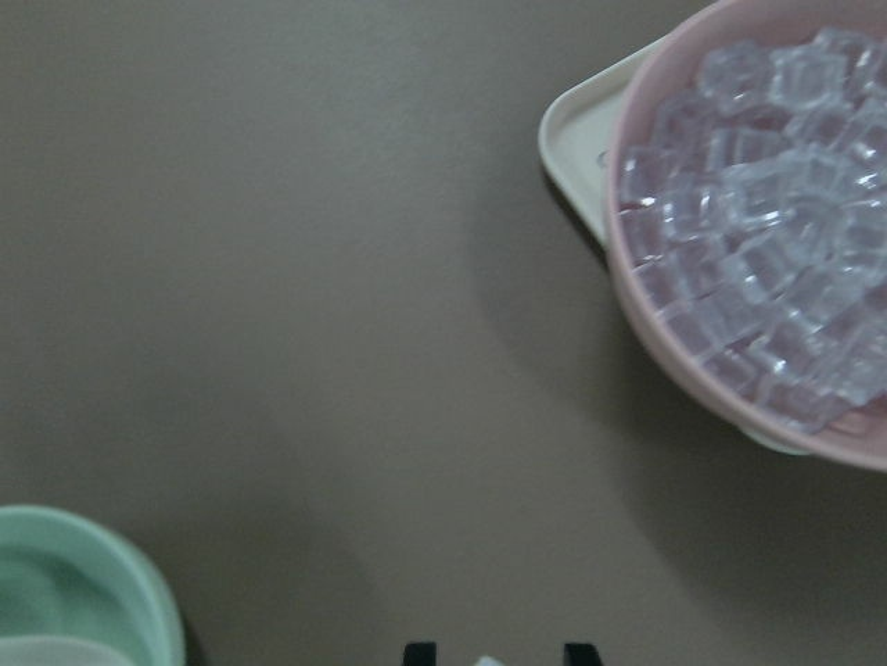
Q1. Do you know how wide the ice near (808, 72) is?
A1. 1.1 in

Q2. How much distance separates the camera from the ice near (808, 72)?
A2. 10.8 in

